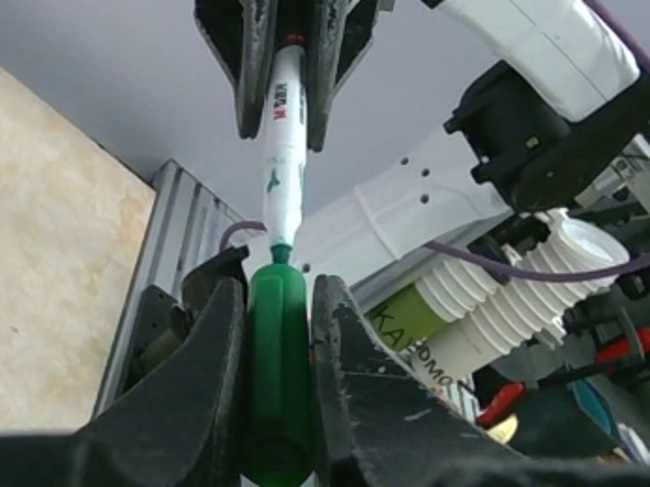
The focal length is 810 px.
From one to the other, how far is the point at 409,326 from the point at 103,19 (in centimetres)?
53.2

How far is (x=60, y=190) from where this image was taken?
75.6 centimetres

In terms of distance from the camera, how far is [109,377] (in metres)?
0.673

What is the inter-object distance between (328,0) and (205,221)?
0.735 m

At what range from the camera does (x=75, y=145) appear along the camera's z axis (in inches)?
31.99

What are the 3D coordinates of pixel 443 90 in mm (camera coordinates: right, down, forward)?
(127, -167, 881)

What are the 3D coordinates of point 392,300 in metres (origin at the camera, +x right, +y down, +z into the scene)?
(0.082, 0.070, 1.034)

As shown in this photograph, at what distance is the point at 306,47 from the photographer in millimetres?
208

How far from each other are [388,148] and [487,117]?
0.368m

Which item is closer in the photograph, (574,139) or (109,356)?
(574,139)

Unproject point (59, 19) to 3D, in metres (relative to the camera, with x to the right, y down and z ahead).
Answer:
(-0.282, -0.236, 0.827)

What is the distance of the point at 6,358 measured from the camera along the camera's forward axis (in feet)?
1.961

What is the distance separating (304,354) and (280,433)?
0.60 inches

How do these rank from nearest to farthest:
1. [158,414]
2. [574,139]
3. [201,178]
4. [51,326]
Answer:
[158,414]
[574,139]
[51,326]
[201,178]

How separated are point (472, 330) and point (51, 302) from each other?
0.589 m

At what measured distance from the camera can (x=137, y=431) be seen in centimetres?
8.0

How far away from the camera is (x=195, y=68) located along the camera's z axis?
0.866 m

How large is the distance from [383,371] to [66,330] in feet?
1.993

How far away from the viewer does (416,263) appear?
1002 millimetres

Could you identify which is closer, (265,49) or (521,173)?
(265,49)

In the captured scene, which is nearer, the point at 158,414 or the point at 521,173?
the point at 158,414

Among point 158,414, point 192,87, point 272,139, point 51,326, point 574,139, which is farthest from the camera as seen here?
point 192,87

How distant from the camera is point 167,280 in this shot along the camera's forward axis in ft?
2.642
